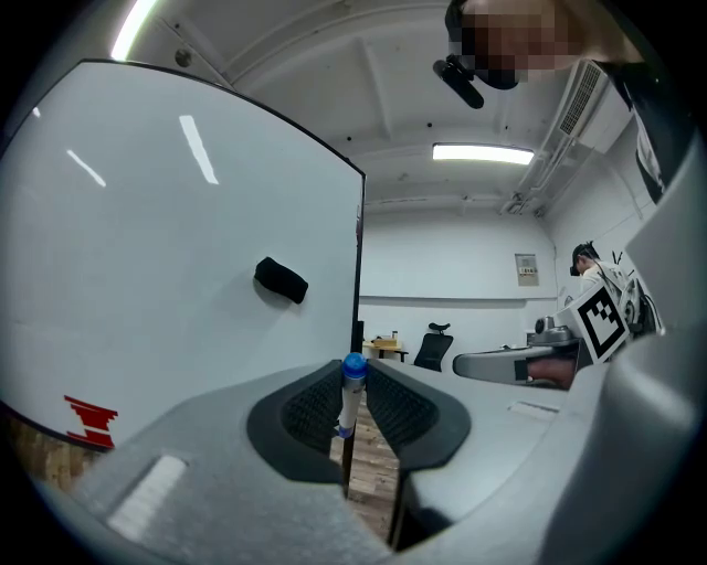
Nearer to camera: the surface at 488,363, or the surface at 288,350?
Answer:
the surface at 488,363
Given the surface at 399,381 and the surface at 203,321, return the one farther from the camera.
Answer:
the surface at 203,321
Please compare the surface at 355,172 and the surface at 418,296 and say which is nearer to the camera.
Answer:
the surface at 355,172
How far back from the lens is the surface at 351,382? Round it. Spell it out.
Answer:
ten centimetres
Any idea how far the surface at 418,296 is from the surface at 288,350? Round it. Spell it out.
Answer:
two hundred fifty-five centimetres
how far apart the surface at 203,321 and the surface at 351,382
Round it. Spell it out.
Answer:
thirty centimetres
